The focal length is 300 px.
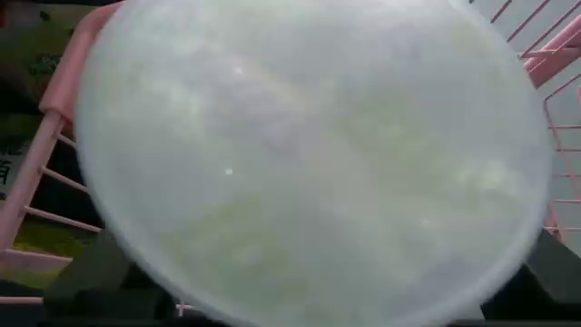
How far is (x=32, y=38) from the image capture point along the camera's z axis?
0.250 m

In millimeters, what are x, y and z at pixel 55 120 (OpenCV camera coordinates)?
(-126, -24, 159)

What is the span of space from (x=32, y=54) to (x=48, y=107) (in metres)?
0.152

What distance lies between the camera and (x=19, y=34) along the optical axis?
25.0 cm

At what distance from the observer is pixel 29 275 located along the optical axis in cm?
25.8

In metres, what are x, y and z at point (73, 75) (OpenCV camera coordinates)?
(-0.123, -0.050, 0.168)

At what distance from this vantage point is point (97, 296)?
0.210 ft

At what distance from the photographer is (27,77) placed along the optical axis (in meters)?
0.270

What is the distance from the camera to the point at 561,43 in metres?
0.257

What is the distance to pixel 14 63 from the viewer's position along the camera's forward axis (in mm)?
265

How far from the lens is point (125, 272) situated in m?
0.068

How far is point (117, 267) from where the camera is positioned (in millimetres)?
69

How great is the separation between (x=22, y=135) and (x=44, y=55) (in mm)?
211

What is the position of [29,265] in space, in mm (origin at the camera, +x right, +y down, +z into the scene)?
(-209, 80, 237)
